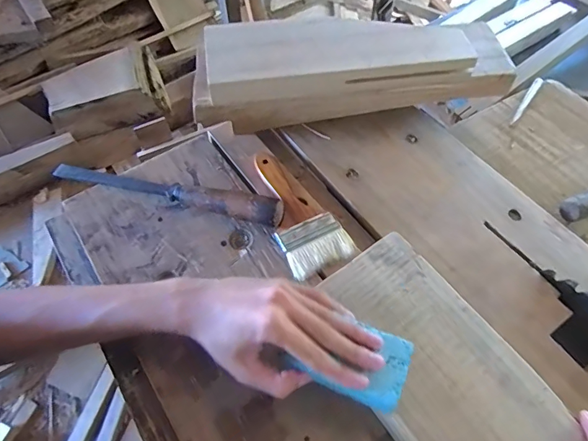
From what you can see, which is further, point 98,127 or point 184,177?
point 98,127

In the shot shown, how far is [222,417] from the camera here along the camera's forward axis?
1.291 ft

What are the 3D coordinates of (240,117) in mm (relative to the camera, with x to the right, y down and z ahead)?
(-70, -136, 558)

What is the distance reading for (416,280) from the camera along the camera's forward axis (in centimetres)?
42.4

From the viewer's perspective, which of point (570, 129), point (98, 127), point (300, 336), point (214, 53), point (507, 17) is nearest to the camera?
point (300, 336)

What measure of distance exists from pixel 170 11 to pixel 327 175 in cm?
168.4

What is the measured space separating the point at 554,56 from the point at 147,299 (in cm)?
77.6

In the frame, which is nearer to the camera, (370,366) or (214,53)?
(370,366)

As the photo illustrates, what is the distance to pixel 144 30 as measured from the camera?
75.26 inches

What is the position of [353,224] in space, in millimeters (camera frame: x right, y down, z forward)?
(76, 5, 539)

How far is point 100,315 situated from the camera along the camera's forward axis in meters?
0.375

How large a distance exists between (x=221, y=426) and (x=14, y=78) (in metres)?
1.921

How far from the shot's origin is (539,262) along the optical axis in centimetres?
47.8

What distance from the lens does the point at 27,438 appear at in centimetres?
115.2

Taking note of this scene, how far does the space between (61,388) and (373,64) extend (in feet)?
4.112

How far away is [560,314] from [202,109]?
1.544ft

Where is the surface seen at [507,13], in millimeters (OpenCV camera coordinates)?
(413, -400, 816)

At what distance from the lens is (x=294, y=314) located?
13.59 inches

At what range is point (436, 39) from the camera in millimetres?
522

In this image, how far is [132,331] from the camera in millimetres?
376

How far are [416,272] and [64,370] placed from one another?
122.6 cm

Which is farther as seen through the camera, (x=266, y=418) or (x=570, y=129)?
(x=570, y=129)

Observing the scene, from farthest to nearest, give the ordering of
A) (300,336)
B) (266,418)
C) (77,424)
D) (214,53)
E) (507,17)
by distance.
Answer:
(77,424) → (507,17) → (214,53) → (266,418) → (300,336)
